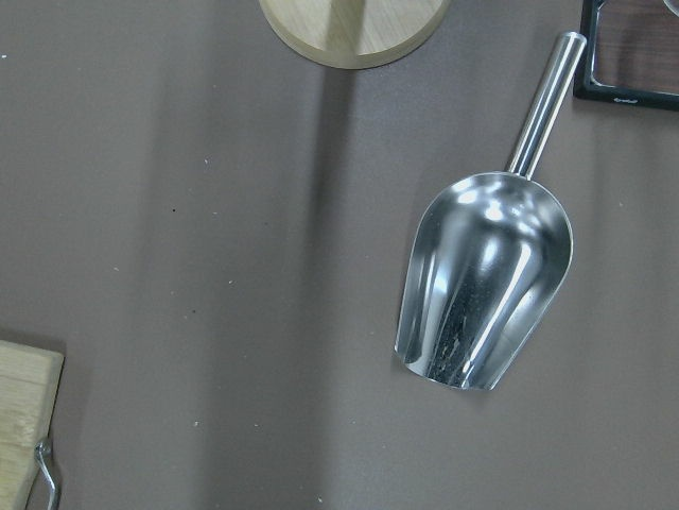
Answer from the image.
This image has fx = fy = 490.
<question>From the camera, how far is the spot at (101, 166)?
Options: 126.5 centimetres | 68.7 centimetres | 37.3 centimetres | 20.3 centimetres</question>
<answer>37.3 centimetres</answer>
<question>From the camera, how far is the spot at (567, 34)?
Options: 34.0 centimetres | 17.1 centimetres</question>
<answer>34.0 centimetres</answer>
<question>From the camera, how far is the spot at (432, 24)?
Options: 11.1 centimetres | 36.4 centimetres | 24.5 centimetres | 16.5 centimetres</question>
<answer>36.4 centimetres</answer>
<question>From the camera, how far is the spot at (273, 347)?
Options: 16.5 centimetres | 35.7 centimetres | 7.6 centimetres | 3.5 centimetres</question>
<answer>35.7 centimetres</answer>
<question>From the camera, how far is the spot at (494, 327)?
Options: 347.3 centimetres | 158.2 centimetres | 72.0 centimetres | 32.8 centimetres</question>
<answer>32.8 centimetres</answer>
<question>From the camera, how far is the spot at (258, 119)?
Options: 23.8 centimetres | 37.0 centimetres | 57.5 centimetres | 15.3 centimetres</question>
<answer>37.0 centimetres</answer>
